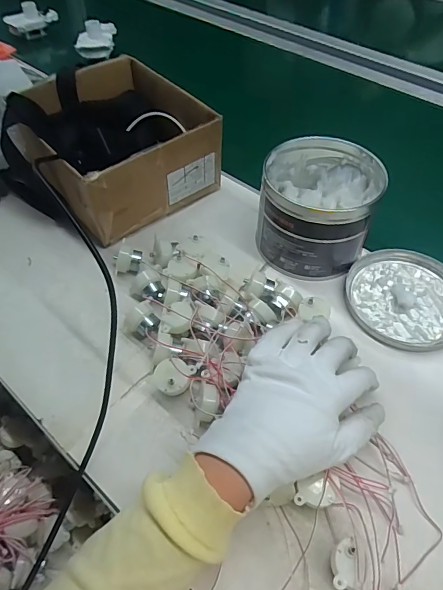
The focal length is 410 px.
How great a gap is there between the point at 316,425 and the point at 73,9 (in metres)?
1.527

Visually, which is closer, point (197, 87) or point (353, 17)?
point (197, 87)

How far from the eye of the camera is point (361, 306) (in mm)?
446

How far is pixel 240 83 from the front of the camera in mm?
1135

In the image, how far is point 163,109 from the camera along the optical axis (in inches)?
22.06

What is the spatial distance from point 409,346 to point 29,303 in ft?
1.305

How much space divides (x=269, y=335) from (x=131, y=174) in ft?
0.776

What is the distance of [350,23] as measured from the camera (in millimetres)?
1421

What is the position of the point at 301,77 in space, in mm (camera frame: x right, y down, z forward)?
(213, -580, 1103)

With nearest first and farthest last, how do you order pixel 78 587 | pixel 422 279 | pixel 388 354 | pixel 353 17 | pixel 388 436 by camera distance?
pixel 78 587
pixel 388 436
pixel 388 354
pixel 422 279
pixel 353 17

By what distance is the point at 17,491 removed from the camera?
1.383 ft

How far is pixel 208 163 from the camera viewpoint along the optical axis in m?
0.516

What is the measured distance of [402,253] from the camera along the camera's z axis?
49.3 cm

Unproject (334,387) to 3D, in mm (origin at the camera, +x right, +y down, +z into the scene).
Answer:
(89, 72, 322)

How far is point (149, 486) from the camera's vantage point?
0.279 m

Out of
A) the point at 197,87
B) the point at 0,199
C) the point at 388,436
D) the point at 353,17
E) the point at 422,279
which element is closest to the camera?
the point at 388,436

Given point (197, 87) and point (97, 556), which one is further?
point (197, 87)

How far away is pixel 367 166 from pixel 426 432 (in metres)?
0.288

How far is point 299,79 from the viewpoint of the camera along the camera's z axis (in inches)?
43.54

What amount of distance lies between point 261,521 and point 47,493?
24.4cm

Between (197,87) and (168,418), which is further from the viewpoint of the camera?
(197,87)

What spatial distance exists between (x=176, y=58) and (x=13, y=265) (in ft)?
2.875

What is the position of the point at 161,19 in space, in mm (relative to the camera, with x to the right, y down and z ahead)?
(-156, -716, 1074)
